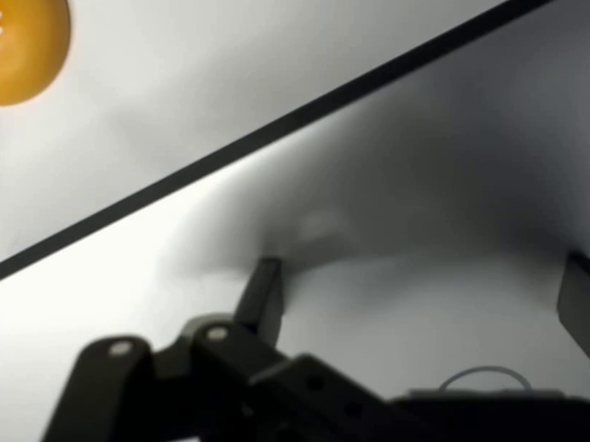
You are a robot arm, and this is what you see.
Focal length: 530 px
What's the camera depth reading for pixel (x=151, y=233)? (Unit: mm) Format: JSON
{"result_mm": 160}
Estimate depth: pixel (x=139, y=9). (Unit: mm) Format: JSON
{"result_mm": 224}
Straight-line distance, pixel (x=513, y=381) to pixel (x=336, y=382)? (Unit: mm) Format: JSON
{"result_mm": 110}
hey which is further back, pixel (x=513, y=381) or pixel (x=366, y=121)
Format: JSON
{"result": "pixel (x=513, y=381)"}
Depth estimate for pixel (x=388, y=273), please. (Unit: mm) Format: JSON
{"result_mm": 162}
